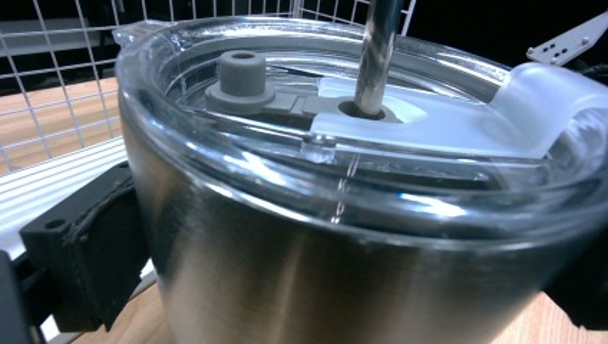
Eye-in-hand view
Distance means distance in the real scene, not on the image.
Input: What's the distance between point (76, 136) and point (526, 327)?
Output: ~407 mm
Input: I'd like to know which is nearer the camera: point (95, 145) or point (53, 113).
Output: point (95, 145)
Input: Please report the distance between the lens and point (526, 327).
Output: About 203 mm from the camera.
Input: How far into the scene is point (76, 136), counting from the camera?
Output: It's roughly 303 mm from the lens.
Input: From the camera's point of view, which is nearer: point (29, 151) or point (581, 48)?
Output: point (29, 151)
